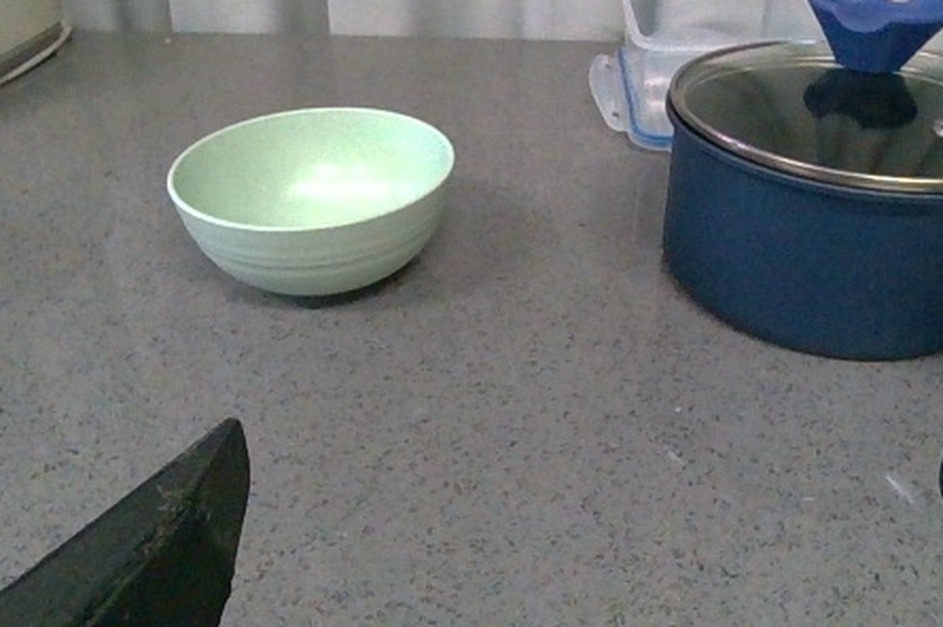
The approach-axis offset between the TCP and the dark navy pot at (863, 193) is 20.2 cm.
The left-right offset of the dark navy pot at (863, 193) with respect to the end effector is 12.1 cm right.
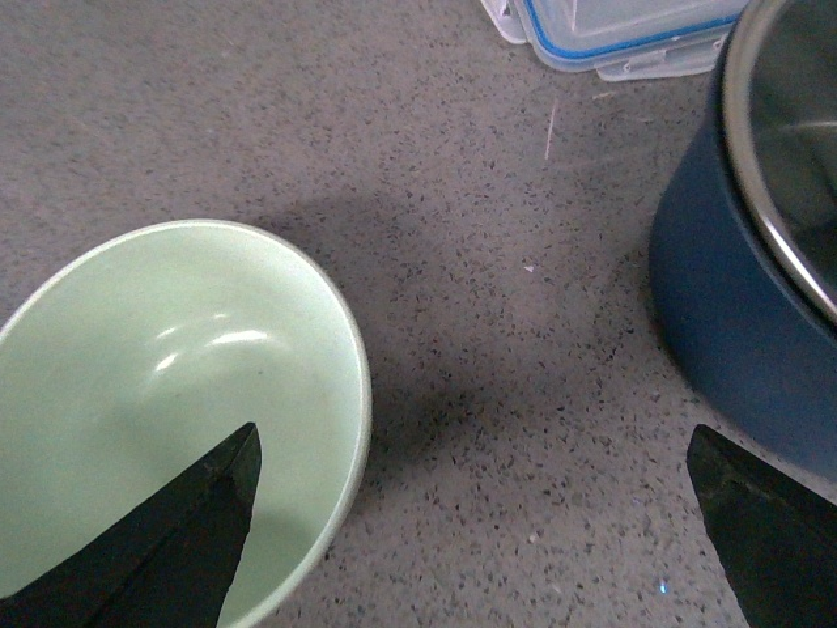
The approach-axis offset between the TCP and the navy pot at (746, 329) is 4.0 cm.
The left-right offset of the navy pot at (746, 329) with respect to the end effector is 7.7 cm right.
